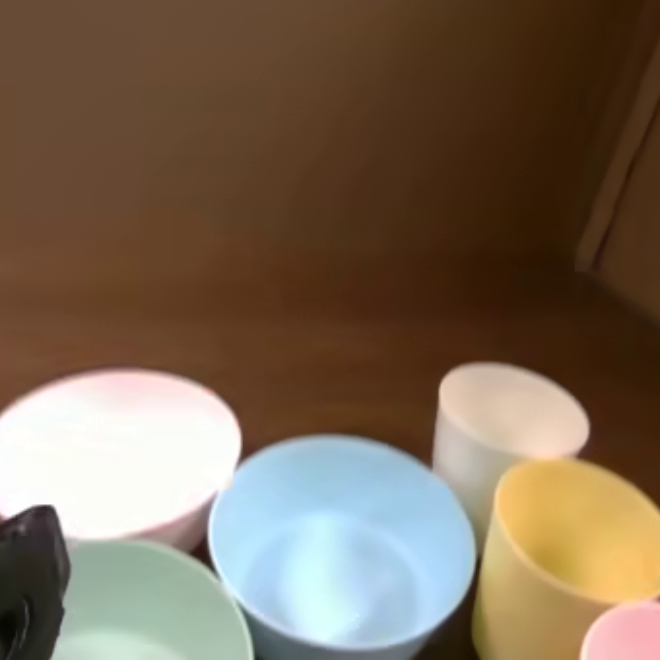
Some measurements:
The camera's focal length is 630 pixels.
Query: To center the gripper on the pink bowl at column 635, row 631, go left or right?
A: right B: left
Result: A
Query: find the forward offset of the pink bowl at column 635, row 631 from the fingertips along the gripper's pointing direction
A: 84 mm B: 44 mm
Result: A
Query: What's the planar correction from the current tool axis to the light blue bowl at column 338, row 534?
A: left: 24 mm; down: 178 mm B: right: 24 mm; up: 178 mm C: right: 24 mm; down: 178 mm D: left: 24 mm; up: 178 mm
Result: A
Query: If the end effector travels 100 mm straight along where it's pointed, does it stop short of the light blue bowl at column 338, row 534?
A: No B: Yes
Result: B
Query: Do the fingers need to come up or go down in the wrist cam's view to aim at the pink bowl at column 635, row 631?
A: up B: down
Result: B
